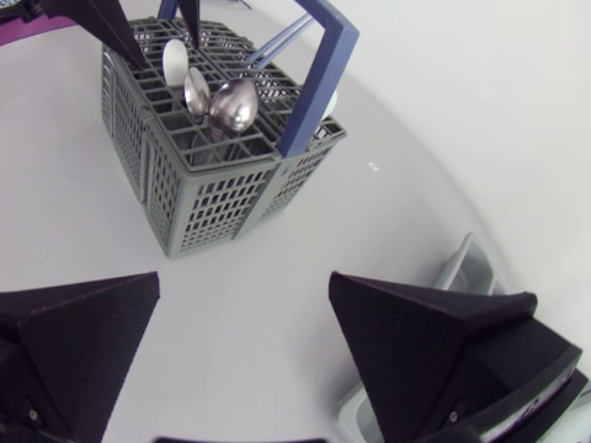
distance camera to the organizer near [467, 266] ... 404 millimetres.
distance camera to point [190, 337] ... 196 millimetres.
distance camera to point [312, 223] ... 321 millimetres.
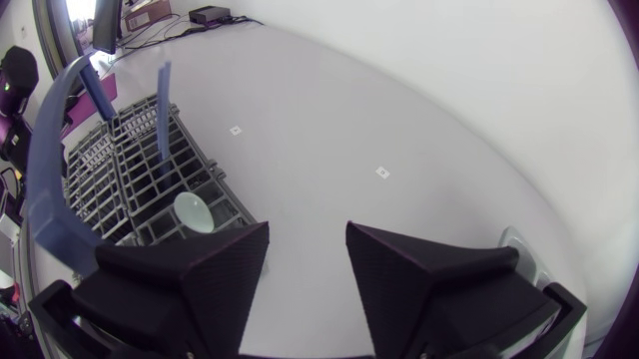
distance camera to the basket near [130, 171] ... 144 millimetres.
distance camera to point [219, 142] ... 329 millimetres.
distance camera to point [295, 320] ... 189 millimetres.
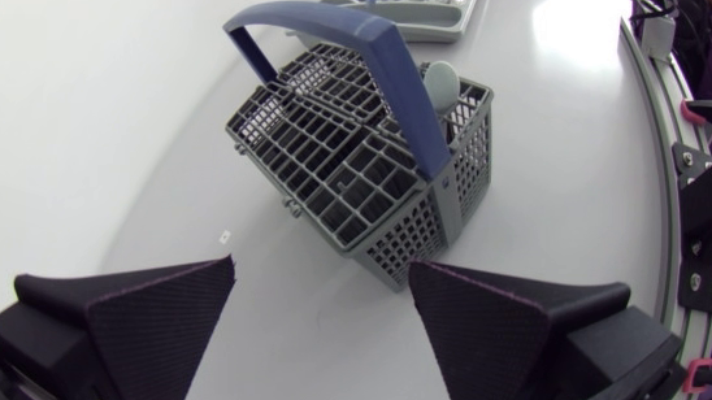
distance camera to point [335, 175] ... 189 millimetres.
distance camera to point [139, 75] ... 498 millimetres.
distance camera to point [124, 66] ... 458 millimetres.
